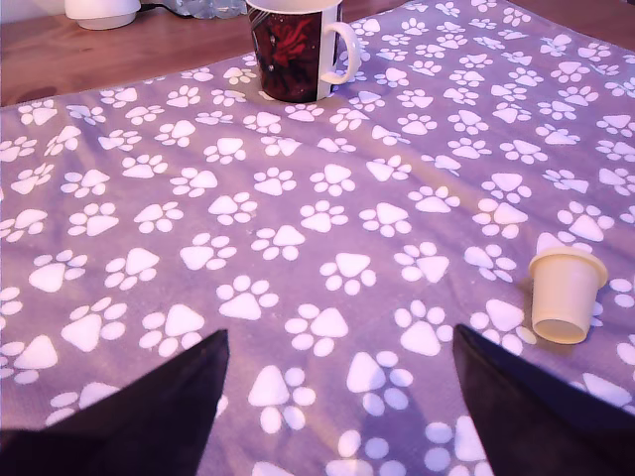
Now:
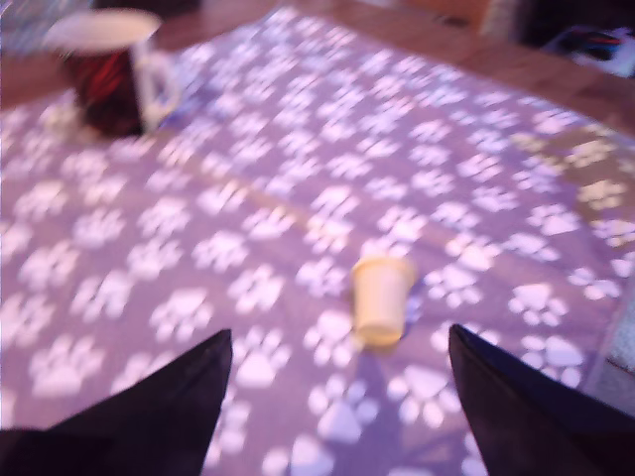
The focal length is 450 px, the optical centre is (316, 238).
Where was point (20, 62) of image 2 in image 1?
[205, 26]
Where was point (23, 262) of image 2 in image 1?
[210, 204]
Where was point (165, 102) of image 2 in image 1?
[340, 71]
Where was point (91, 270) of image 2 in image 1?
[268, 218]
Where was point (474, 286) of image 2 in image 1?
out of view
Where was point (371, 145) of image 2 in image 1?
[550, 132]
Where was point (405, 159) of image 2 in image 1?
[590, 151]
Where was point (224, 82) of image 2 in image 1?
[392, 56]
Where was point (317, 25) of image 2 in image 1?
[488, 4]
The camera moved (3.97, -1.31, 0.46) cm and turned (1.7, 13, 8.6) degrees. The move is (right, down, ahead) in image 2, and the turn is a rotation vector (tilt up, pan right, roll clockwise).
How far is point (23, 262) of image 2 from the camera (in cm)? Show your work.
Match in image 1: (210, 204)
Lens distortion: small
With the camera's turn undone = (210, 204) rotated by (-1.7, -13, -8.6) degrees = (91, 241)
Shift in x = 91 − 23 = 68 px
Pixels from centre = 91 − 316 = -225 px
Depth = (focal length × move right − pixels from centre × move ahead) / shift = (450 × 3.97 − (-225) × 0.46) / 68 = (1786.5 − (-103.5)) / 68 = 1890 / 68 = 27.8 cm
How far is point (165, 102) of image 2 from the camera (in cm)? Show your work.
Match in image 1: (340, 71)
Lens distortion: small
With the camera's turn undone = (340, 71) rotated by (-1.7, -13, -8.6) degrees = (213, 89)
Shift in x = 213 − 165 = 48 px
Pixels from centre = 213 − 316 = -103 px
Depth = (focal length × move right − pixels from centre × move ahead) / shift = (450 × 3.97 − (-103) × 0.46) / 48 = (1786.5 − (-47.38)) / 48 = 1833.88 / 48 = 38.2 cm
